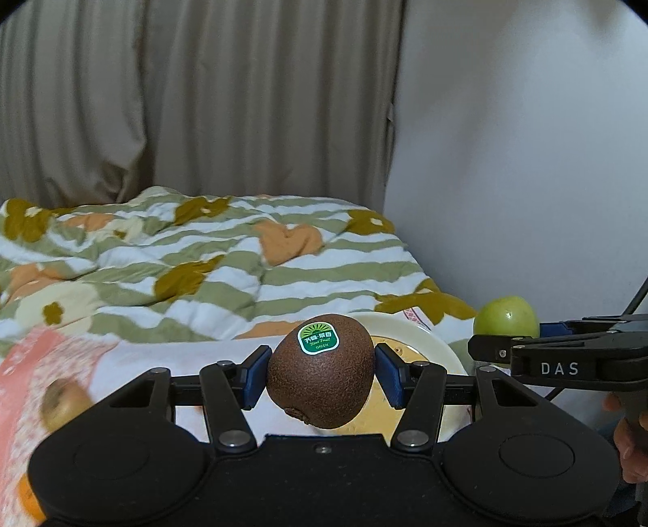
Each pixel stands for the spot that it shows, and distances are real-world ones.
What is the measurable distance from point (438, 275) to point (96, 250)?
117.9 centimetres

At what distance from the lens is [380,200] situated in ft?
4.626

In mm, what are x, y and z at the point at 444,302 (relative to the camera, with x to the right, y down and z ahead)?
(255, 40, 610)

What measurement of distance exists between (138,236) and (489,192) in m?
1.131

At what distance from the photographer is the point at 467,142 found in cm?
81.8

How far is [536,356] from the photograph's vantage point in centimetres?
11.9

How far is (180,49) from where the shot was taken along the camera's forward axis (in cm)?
83.5

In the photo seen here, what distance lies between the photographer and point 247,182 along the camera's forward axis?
1339 mm

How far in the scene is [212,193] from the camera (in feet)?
4.374

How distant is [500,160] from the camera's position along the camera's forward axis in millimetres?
708

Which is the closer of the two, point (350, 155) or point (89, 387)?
point (89, 387)

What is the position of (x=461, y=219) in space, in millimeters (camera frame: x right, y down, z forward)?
(451, -211, 911)

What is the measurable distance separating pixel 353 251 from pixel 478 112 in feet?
1.997

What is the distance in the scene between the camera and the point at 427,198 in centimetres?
107.3

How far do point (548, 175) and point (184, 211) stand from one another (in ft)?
3.841

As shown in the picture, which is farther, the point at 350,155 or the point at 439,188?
the point at 350,155

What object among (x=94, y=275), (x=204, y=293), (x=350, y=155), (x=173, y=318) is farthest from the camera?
(x=350, y=155)
